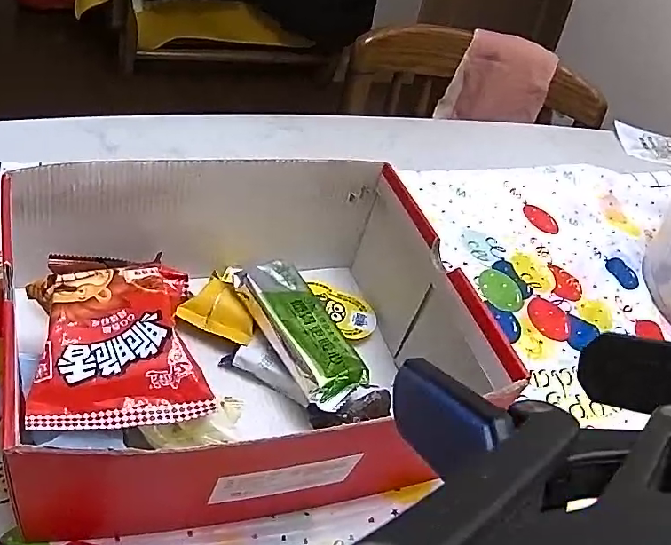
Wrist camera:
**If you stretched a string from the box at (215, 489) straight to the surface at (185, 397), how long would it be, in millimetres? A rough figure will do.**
56

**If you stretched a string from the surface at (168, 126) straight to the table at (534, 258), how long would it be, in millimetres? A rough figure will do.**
399

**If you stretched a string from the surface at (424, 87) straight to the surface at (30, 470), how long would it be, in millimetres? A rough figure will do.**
924

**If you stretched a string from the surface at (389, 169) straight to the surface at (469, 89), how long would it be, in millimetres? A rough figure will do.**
612

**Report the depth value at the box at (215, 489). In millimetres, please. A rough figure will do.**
325

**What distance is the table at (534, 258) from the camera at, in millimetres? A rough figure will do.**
650

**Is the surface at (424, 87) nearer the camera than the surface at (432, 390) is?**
No

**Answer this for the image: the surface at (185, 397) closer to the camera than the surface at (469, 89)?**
Yes

